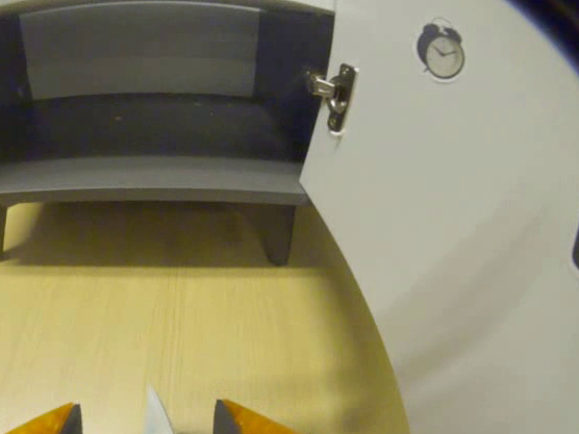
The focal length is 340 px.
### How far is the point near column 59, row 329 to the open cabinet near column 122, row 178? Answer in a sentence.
In the real scene, the point near column 59, row 329 and the open cabinet near column 122, row 178 are separated by 0.164 m, point to point.

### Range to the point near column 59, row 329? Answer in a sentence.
The depth of the point near column 59, row 329 is 0.229 m.

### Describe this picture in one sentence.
A dark, empty cabinet with its white door swung open stands over a pale wood-look surface, with orange-tipped gripper fingers at the bottom edge.

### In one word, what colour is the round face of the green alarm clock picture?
White; the clock picture is black, not green.

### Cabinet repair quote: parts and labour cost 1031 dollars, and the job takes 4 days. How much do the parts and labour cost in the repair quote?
The parts and labour cost 1031 dollars.

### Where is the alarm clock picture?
It is on the white door, near the top and to the right of the metal hinge.

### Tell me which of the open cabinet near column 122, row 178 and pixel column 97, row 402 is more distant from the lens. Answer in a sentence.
Comparing how far the open cabinet near column 122, row 178 and pixel column 97, row 402 are from the camera, the farther is the open cabinet near column 122, row 178.

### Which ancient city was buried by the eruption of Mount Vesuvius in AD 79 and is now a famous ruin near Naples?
Pompeii

